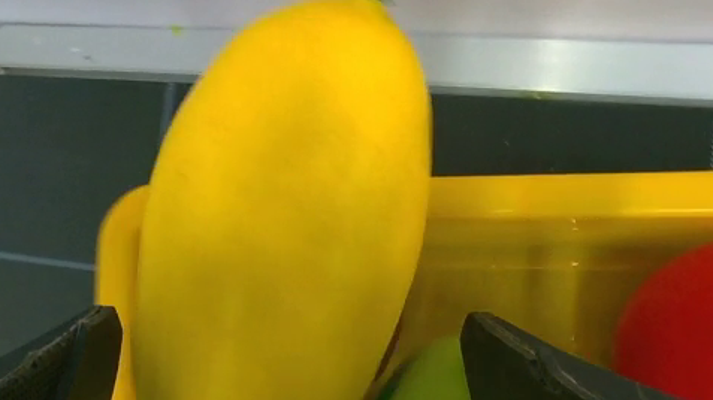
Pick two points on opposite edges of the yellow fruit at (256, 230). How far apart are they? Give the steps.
Real span ≈ 6.1 cm
Opposite edges: (146, 208), (416, 262)
Span in the image = √((416 - 146)² + (262 - 208)²) = 275 px
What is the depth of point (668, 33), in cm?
20.1
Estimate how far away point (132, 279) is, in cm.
18.7
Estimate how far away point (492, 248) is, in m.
0.197
